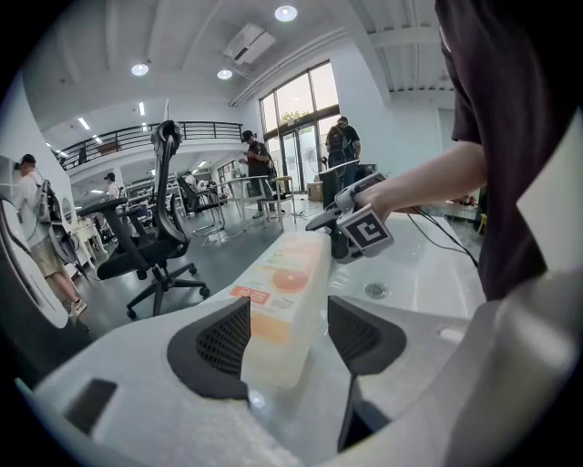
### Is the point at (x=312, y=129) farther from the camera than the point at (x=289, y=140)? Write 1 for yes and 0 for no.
0

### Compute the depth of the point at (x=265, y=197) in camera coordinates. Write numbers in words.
two hundred five centimetres

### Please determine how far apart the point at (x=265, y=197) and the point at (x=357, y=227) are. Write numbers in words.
two hundred centimetres

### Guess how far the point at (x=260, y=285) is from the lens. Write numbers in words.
thirteen centimetres

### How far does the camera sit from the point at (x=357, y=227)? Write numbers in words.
eighteen centimetres

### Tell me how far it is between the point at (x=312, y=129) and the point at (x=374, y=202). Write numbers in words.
five hundred one centimetres

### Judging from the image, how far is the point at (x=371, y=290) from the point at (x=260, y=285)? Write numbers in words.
thirty-three centimetres

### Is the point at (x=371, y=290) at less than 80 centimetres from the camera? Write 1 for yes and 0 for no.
1

